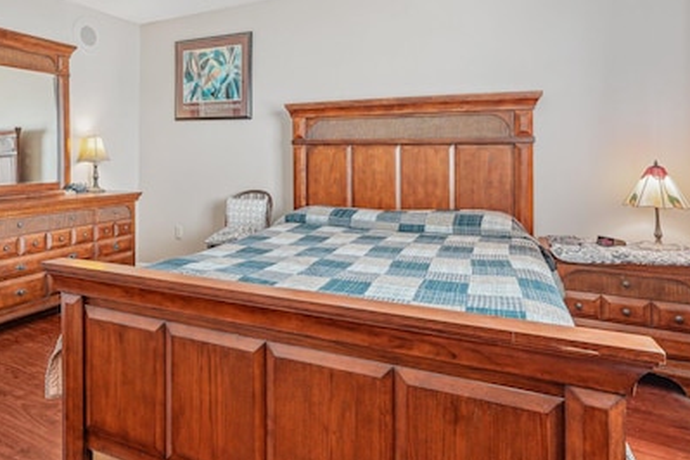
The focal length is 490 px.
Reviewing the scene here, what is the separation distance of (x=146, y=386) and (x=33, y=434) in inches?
34.7

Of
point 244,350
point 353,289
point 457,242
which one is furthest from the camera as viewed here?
point 457,242

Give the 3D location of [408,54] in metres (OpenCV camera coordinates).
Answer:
(0.46, -1.32, 3.63)

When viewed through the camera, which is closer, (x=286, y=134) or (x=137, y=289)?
(x=137, y=289)

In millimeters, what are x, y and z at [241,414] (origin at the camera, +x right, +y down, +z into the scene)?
(-321, 544, 1492)

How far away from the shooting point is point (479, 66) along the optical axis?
348 centimetres

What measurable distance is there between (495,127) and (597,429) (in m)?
2.51

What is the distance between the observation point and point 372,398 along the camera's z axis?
4.47 feet

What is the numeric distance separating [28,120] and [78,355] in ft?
8.69

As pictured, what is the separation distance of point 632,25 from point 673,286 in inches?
62.4

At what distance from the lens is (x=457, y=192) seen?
3465 mm

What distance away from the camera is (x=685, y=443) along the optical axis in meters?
2.38

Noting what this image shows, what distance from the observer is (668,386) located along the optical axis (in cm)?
291

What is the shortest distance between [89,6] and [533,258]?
400 cm

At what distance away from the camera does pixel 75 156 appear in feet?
12.9

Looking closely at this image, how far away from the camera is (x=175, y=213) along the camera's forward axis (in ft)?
15.0

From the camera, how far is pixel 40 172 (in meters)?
3.55

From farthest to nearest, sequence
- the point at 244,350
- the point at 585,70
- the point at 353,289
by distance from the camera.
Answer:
the point at 585,70
the point at 353,289
the point at 244,350

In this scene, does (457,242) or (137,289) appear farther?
(457,242)

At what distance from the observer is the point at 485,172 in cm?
342

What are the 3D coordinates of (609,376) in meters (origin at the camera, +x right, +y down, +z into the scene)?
(0.53, 0.29, 1.16)

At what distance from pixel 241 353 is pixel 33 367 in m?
1.90
